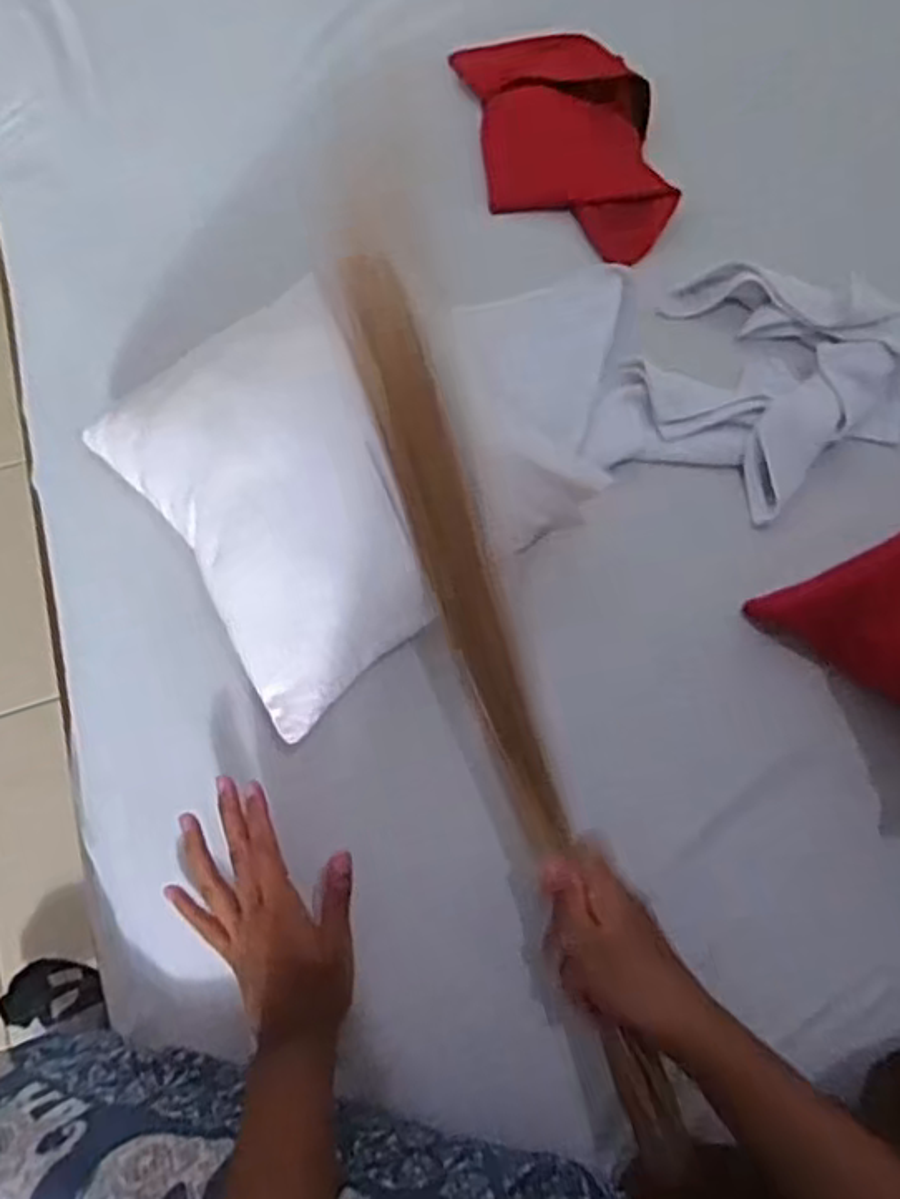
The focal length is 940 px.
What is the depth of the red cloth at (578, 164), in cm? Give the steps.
Edge pixels: (553, 33), (617, 265)
True size ≈ 23.5 cm
Size in pixels = √((617 - 553)² + (265 - 33)²) = 241 px
Depth = focal length × true size / size in pixels = 940 × 23.5 / 241 = 91.7 cm
